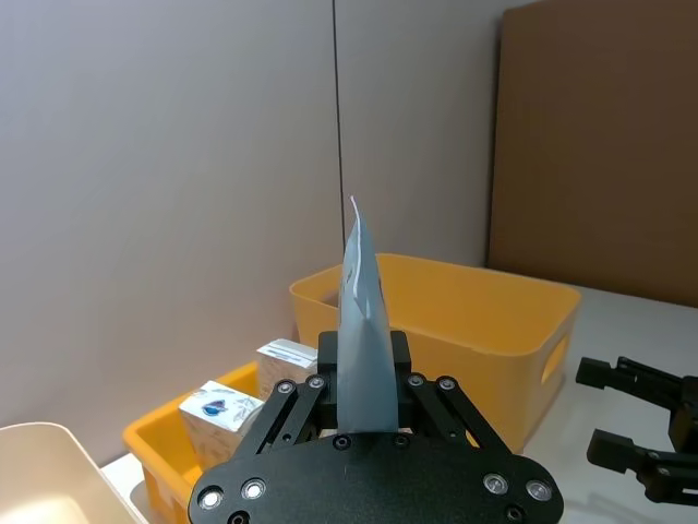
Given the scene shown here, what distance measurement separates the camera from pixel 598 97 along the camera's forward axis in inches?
28.66

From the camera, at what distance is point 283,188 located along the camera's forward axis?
20.23 inches

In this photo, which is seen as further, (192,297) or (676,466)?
(192,297)

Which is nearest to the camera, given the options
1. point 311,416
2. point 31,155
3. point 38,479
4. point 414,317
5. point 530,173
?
point 311,416

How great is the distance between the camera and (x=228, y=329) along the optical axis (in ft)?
1.618

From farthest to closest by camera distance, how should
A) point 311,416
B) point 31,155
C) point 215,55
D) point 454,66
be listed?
point 454,66
point 215,55
point 31,155
point 311,416

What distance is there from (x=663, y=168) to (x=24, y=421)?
2.977 feet

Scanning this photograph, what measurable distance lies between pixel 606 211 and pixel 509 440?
0.553m

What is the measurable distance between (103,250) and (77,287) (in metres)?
0.038

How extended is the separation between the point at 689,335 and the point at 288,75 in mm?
657

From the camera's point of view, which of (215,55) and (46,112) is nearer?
(46,112)

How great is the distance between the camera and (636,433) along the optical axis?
429mm

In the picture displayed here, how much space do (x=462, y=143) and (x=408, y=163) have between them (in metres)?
0.174

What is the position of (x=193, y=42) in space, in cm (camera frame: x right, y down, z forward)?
(-14.6, -21.0, 40.3)

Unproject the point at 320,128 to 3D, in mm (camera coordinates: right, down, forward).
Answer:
(-35, -170, 539)

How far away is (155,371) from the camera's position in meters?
0.436

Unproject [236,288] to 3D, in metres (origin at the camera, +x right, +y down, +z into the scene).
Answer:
(-0.128, 0.028, 0.490)

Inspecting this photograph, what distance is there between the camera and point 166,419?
369 millimetres

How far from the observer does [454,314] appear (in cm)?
60.4

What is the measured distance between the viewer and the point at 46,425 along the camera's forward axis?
1.130 feet

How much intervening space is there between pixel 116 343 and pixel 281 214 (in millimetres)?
226

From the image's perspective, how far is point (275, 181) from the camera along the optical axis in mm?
503
